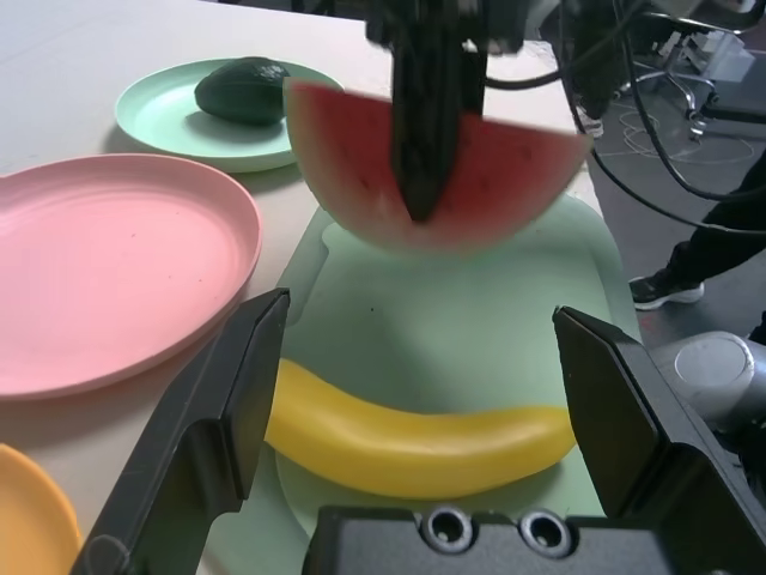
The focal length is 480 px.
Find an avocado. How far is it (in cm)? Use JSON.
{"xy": [241, 92], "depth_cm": 37.5}
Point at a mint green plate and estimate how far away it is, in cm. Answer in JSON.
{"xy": [158, 113], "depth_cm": 40.4}
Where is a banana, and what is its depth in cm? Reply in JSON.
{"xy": [371, 448], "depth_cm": 17.3}
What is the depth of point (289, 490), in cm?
18.9
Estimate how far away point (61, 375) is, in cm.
21.7
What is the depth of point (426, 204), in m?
0.195
